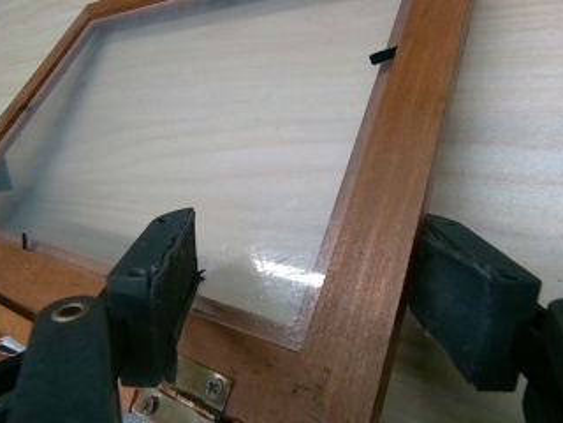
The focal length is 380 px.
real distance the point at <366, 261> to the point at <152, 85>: 187 mm
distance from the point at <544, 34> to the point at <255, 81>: 113 mm
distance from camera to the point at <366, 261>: 84 mm
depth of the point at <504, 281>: 64 mm
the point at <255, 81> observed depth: 183 mm
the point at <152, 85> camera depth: 221 mm
